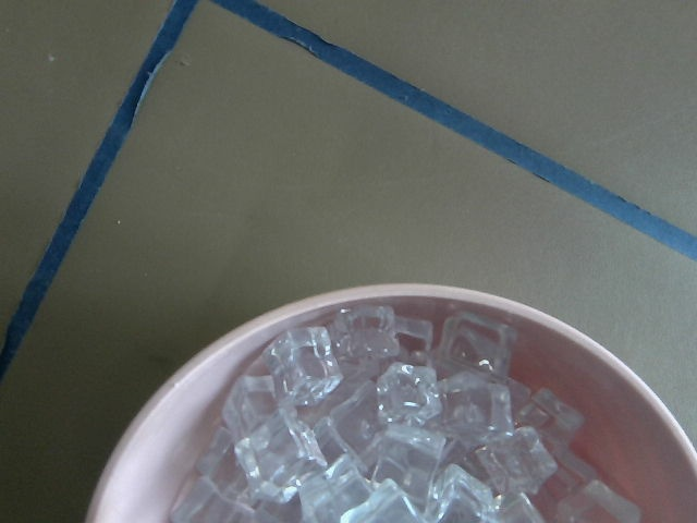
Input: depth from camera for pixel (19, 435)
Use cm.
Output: approx. 25.3 cm
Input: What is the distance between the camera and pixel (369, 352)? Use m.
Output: approx. 0.196 m
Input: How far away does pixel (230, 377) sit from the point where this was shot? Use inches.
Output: approx. 7.9 in
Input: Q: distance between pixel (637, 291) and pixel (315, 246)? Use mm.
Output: approx. 161 mm
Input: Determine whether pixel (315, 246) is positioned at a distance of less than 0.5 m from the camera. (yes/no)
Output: yes
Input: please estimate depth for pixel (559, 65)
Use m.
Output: approx. 0.244 m
